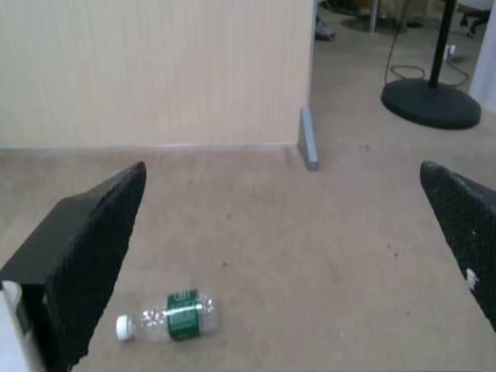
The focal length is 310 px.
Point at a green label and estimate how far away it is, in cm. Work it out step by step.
Position in the image: (182, 315)
Endpoints: (167, 316), (197, 314)
Span in pixels = sqrt((197 - 167)**2 + (316 - 314)**2) = 30 px
Real span ~ 5.3 cm
Distance from the camera = focal length * real span / span in pixels = 310 * 5.3 / 30 = 54.8 cm
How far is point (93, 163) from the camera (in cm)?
96.6
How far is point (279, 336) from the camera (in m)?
0.557
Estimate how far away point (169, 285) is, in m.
0.631
